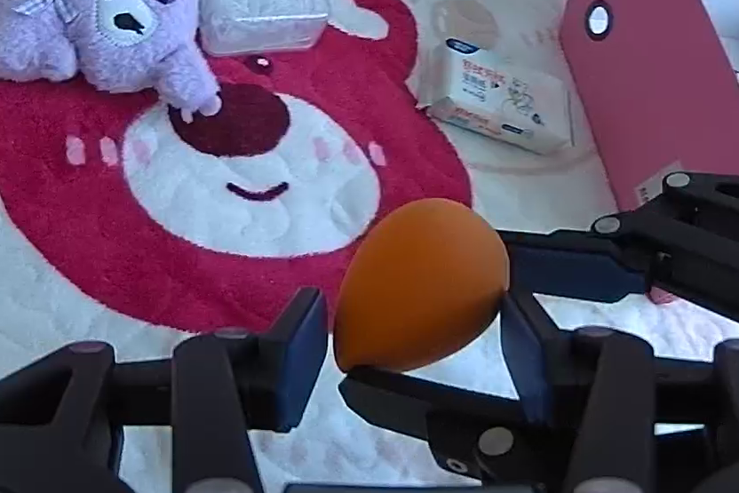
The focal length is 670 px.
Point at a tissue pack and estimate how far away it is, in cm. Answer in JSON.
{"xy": [502, 99], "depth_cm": 35.2}
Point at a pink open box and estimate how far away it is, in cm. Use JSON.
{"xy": [653, 64], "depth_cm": 34.9}
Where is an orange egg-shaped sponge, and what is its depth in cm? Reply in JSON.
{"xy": [417, 290], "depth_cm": 14.4}
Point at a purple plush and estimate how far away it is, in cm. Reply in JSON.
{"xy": [102, 11], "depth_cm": 24.9}
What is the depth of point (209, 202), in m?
0.270
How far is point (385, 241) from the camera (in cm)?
15.2
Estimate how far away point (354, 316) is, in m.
0.147
